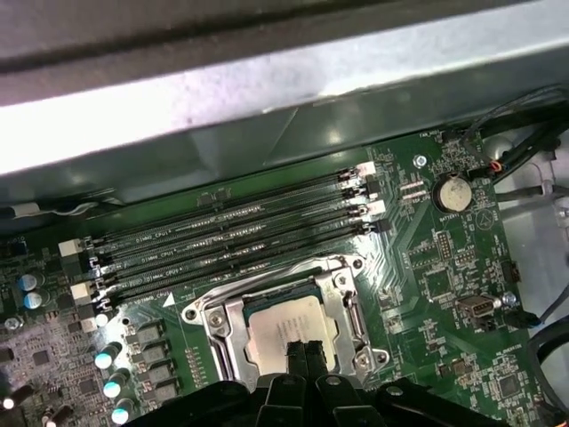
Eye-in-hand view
**how far is the square metal-framed socket located at (342,307) from the green motherboard located at (444,268) in real life**
Looks like 2.7 inches.

**Compute the norm of the vector from the point at (551,243) to the point at (340,167).**
Somewhere around 6.3 inches.

**Distance of the green motherboard located at (444,268) from the lens?**
About 8.2 inches.

**does the square metal-framed socket located at (342,307) sit further than 10 inches away from the lens**
no

**Please identify which of the point at (565,145) and the point at (151,66) is nearest the camera.**
The point at (151,66) is nearer.

**Along the viewing direction, how far away is the point at (551,243)?**
Around 9.2 inches.

**Please verify whether the lens is less than 2.6 inches from the point at (166,153).**
no

